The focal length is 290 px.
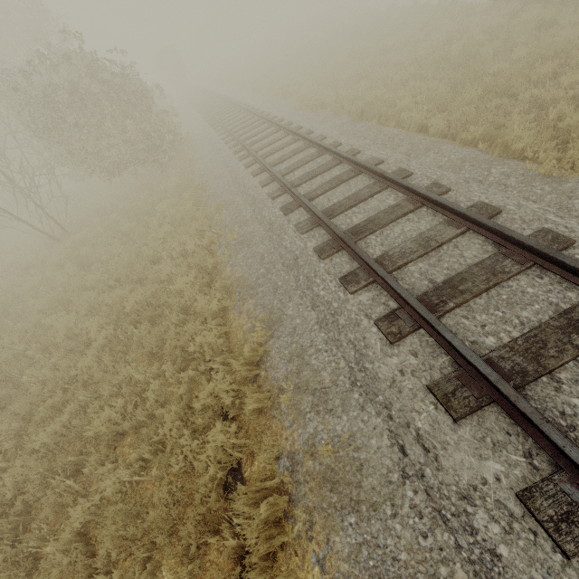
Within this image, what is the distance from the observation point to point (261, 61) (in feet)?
106

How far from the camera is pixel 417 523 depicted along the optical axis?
2418 millimetres

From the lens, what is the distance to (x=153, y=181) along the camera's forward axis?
1404 centimetres

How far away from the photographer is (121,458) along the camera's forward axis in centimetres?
413

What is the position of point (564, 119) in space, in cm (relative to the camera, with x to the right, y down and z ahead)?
(562, -347, 593)

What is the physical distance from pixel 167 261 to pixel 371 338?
6016 millimetres

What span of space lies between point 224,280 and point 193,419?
2766mm

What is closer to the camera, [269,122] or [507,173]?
[507,173]

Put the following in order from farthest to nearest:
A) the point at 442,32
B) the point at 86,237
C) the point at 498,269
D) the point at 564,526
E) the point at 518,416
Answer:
the point at 442,32
the point at 86,237
the point at 498,269
the point at 518,416
the point at 564,526

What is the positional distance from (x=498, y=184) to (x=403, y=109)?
5.48 meters

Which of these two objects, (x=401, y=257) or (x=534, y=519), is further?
(x=401, y=257)

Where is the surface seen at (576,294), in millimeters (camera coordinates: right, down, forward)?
(3035, 53, 3059)

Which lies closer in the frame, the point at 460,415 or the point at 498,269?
the point at 460,415

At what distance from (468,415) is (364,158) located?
6025mm

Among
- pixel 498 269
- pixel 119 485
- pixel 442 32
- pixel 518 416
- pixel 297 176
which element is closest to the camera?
pixel 518 416

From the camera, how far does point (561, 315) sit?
2.91 metres

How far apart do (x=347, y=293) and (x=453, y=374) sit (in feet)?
5.64

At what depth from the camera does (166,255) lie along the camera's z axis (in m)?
8.35

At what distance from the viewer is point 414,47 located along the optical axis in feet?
41.5

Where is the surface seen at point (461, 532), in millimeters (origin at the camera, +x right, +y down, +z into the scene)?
(1346, 1898, 2262)

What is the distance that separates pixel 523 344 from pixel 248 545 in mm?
3552

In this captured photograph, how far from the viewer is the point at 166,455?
3934 mm
